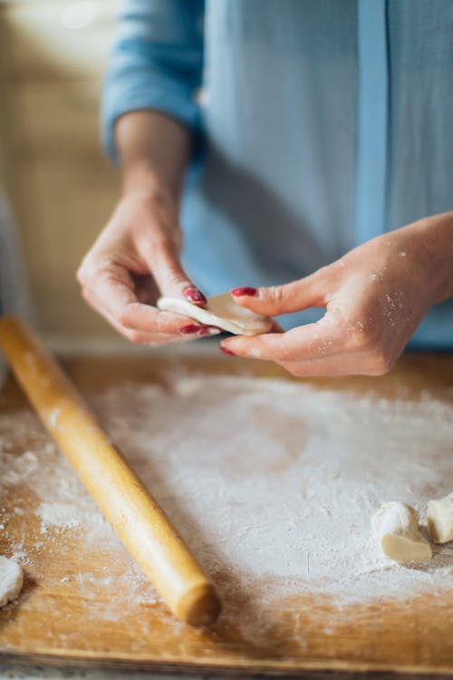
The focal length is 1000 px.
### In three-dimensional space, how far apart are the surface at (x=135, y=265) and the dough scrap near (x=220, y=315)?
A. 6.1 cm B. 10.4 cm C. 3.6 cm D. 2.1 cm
B.

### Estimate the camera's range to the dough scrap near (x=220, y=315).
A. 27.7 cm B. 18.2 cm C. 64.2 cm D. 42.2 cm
C.

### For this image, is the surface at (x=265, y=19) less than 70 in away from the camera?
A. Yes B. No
A.

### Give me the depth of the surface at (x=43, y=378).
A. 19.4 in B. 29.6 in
B.

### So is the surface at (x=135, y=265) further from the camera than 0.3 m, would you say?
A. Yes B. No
A.

